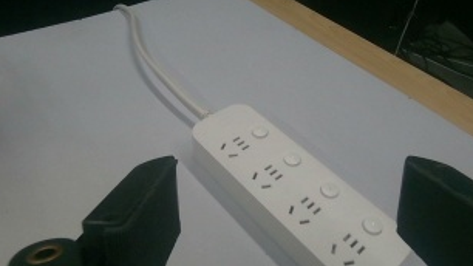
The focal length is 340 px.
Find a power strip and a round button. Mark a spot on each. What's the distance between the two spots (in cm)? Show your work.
Power strip: at (325, 225), depth ≈ 24.3 cm
Round button: at (373, 228), depth ≈ 24.0 cm
Difference across the image ≈ 3.4 cm
Depth difference = 24.3 − 24.0 = 0.3 cm
Straight-line distance = √(difference across the image² + depth difference²) = √(3.4² + 0.3²) = 3.4 cm
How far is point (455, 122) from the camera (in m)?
0.384
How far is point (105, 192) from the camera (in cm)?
28.9
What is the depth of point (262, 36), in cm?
47.5
